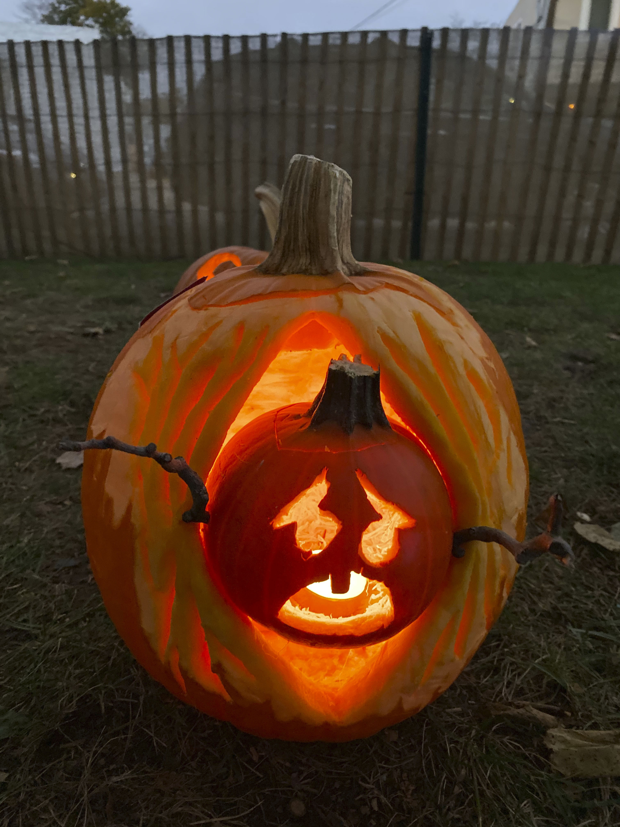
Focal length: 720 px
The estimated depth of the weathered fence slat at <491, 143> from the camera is 3.68 metres.
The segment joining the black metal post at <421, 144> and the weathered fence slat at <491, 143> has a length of 0.36 metres.
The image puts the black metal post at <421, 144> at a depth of 3.67 metres.
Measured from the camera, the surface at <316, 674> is 1.21 metres away.
